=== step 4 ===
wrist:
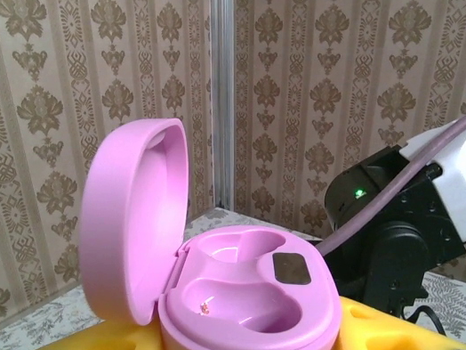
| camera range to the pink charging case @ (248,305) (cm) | 7.7 |
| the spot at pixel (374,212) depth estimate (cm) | 19.5 |
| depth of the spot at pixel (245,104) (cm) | 84.3 |
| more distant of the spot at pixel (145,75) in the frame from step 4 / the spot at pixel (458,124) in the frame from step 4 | spot at pixel (145,75) in the frame from step 4 |
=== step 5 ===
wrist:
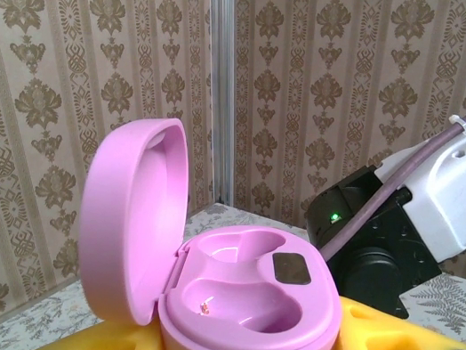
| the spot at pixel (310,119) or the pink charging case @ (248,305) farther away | spot at pixel (310,119) |
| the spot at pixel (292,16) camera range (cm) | 71.4 |
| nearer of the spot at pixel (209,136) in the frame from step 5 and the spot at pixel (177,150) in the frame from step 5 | spot at pixel (177,150) in the frame from step 5 |
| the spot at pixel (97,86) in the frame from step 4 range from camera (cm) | 60.5 |
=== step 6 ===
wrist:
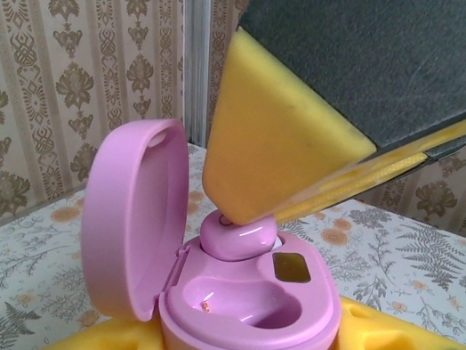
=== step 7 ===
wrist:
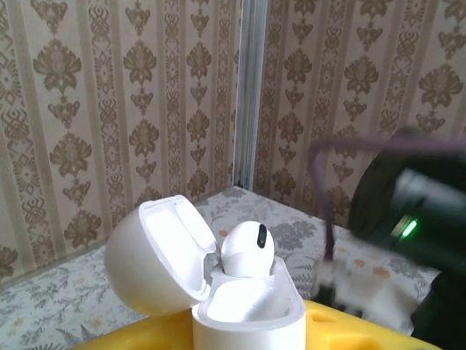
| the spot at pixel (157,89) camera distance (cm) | 65.4 |
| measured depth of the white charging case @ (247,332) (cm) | 5.5 |
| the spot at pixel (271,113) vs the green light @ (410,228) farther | spot at pixel (271,113) |
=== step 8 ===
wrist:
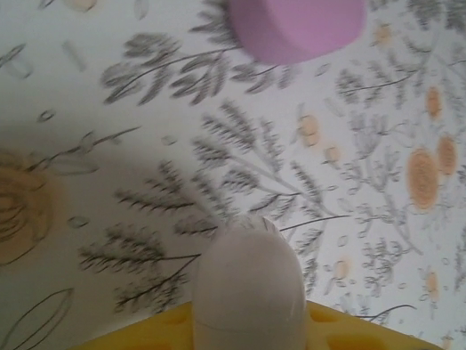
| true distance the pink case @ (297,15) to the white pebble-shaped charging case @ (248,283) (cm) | 9.6 |
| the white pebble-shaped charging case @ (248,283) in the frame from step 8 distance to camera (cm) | 6.4 |
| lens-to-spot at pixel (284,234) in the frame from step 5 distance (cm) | 10.3 |
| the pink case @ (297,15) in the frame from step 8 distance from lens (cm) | 12.1 |
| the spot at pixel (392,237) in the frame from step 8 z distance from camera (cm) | 19.0 |
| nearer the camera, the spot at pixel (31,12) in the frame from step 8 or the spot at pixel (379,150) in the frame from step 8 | spot at pixel (31,12) in the frame from step 8 |
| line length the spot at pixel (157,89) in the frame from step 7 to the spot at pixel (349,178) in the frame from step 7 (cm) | 43.0 |
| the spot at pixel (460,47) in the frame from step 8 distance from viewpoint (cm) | 26.4 |
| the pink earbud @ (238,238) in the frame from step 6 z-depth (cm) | 8.7 |
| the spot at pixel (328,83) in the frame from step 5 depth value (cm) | 70.8 |
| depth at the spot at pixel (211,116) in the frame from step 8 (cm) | 12.6 |
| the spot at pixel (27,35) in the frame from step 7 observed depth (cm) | 47.1 |
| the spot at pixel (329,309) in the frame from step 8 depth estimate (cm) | 8.0 |
